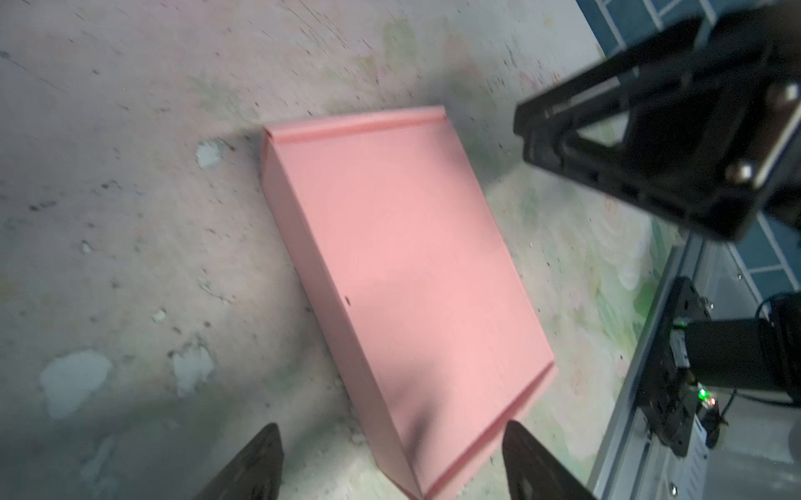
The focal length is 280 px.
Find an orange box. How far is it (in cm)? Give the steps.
Pixel: (435, 337)
Edge pixels: (343, 117), (486, 460)
Size in the image = sqrt((486 - 343)^2 + (460 - 117)^2) = 372 px
Actual size: about 15.6 cm
Distance from the camera = focal length * actual size / size in the image = 280 * 15.6 / 372 = 11.7 cm
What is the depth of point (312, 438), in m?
0.133
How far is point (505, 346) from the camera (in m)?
0.144
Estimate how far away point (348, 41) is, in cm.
19.5
